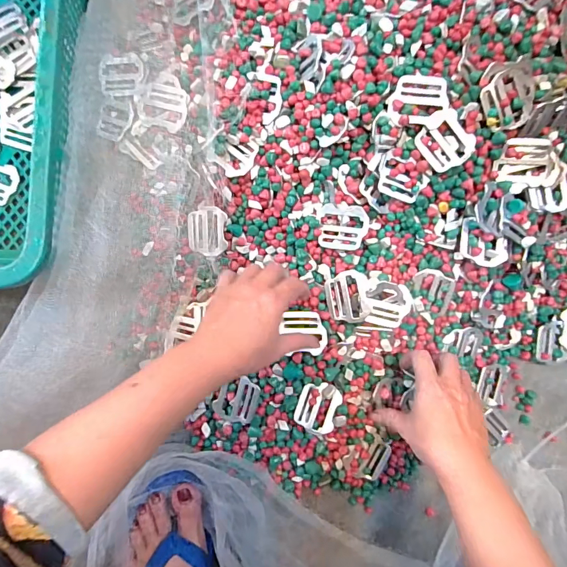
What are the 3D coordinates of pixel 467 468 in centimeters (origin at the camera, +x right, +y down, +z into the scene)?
(15.8, 15.8, 33.3)

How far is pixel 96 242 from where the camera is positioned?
0.361 m

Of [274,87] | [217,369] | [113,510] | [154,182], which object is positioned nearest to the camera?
[217,369]

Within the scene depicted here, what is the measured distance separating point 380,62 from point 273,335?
296 millimetres

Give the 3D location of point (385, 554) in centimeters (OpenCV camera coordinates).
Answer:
(11.1, 29.7, 42.7)

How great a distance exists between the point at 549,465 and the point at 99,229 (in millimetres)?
615

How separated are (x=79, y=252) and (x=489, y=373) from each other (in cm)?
48.6

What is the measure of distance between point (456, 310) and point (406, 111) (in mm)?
230

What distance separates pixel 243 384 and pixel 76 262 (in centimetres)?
21.0

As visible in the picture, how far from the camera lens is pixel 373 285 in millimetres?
436

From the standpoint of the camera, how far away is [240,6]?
0.433 meters

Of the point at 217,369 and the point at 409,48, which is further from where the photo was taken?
the point at 409,48

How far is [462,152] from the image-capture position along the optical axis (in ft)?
1.318

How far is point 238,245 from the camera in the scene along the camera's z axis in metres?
0.453

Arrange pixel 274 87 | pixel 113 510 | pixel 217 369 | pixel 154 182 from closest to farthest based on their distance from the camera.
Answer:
1. pixel 217 369
2. pixel 113 510
3. pixel 274 87
4. pixel 154 182

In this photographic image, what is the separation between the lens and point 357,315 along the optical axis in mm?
441

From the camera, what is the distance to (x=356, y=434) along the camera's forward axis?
463 millimetres

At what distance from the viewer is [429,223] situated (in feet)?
1.425

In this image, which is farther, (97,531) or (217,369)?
(97,531)

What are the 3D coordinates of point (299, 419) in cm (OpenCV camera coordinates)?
(1.8, 15.4, 44.0)

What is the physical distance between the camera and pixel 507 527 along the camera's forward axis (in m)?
0.304

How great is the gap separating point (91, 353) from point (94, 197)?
149 millimetres

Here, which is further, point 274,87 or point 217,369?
point 274,87
